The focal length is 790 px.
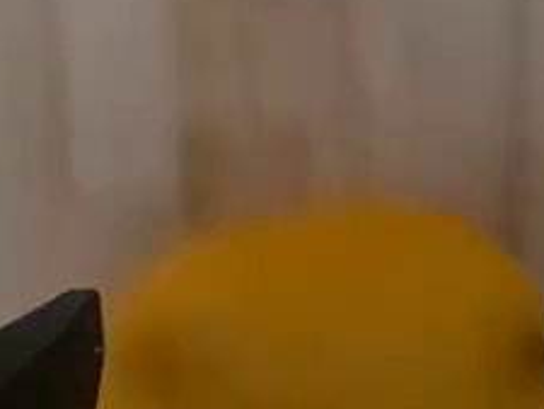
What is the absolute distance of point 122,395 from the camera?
0.430ft

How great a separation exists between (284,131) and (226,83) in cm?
1.5

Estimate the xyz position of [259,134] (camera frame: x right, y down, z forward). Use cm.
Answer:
(-0.2, -1.4, 15.3)

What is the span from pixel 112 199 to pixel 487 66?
3.07 inches

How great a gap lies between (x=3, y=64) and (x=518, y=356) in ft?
0.370

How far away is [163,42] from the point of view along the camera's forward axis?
153 millimetres

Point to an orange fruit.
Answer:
(322, 383)

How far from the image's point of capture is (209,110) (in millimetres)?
154

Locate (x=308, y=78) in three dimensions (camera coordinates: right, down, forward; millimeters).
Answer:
(7, -24, 150)

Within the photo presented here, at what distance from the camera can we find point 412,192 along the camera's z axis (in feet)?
0.495

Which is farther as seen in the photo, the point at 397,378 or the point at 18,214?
the point at 18,214

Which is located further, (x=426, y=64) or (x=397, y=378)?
(x=426, y=64)

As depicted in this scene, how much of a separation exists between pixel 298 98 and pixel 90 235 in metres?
0.052

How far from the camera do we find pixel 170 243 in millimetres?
160

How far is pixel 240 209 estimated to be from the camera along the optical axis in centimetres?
15.7

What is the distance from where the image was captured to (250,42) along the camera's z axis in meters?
0.150

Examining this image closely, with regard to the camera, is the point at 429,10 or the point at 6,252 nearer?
the point at 429,10

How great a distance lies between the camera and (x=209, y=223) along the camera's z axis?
15.8 centimetres
